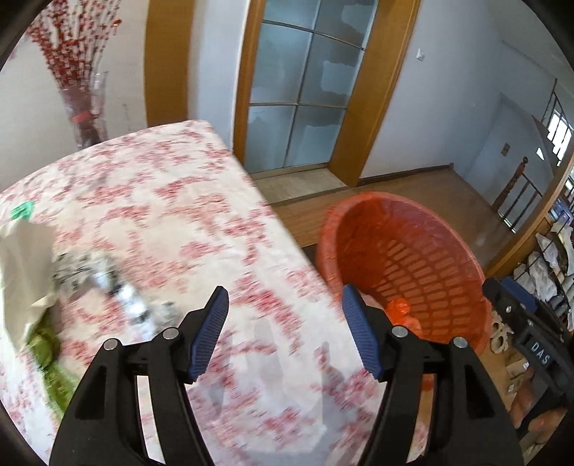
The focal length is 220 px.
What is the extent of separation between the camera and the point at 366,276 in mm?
430

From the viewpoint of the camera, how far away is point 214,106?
74.2cm

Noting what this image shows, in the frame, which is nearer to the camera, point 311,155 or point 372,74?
point 372,74

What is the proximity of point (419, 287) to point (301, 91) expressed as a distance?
1.302 metres

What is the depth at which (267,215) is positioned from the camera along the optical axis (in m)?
0.232

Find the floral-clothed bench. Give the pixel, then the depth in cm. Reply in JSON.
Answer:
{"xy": [172, 222], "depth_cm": 20.2}

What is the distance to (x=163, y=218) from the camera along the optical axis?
20.3cm

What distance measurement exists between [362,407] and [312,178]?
1.685m

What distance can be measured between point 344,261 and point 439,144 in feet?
8.893

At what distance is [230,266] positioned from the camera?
0.598 ft

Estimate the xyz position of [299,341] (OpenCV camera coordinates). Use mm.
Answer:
(10, 80, 149)

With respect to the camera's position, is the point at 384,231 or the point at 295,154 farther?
the point at 295,154

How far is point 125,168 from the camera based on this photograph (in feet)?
0.818

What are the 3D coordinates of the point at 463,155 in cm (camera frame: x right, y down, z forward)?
(313.9, -137.9, 280.0)

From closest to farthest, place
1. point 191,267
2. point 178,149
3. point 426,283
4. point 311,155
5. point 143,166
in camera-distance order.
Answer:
point 191,267 < point 143,166 < point 178,149 < point 426,283 < point 311,155

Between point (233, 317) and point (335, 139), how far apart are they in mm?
1770

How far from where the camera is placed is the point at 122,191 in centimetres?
21.7

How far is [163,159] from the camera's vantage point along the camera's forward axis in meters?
0.275
